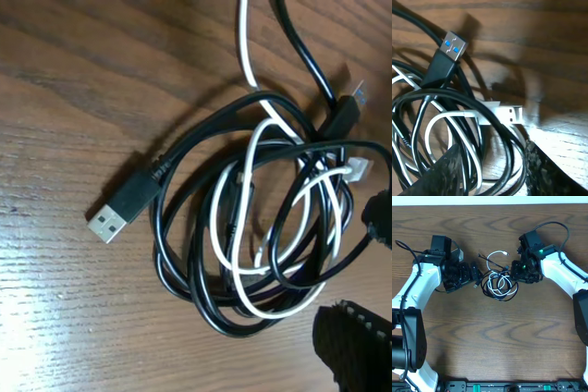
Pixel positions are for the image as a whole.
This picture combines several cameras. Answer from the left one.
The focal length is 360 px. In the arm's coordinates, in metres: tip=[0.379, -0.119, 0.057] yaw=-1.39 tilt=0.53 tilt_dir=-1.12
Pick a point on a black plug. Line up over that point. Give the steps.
Black plug: at (125, 207)
Where the gripper would land: (77, 231)
Gap right in the picture ≈ 0.018 m
Gap up in the picture ≈ 0.011 m
Picture right, in the arm's axes = (cos(yaw), sin(yaw)) = (cos(-1.39), sin(-1.39)) = (0.180, -0.984)
Picture up, in the arm's axes = (-sin(yaw), cos(yaw)) = (0.984, 0.180)
Move = gap right × picture right + gap up × picture up = 0.018 × (0.180, -0.984) + 0.011 × (0.984, 0.180) = (0.014, -0.016) m
Goal = tip + move = (0.379, -0.119) + (0.014, -0.016) = (0.393, -0.135) m
Distance to move = √(0.014² + (-0.016)²) = 0.021 m
Lined up before moving (within 0.02 m)? 0.021 ≥ 0.02, so no
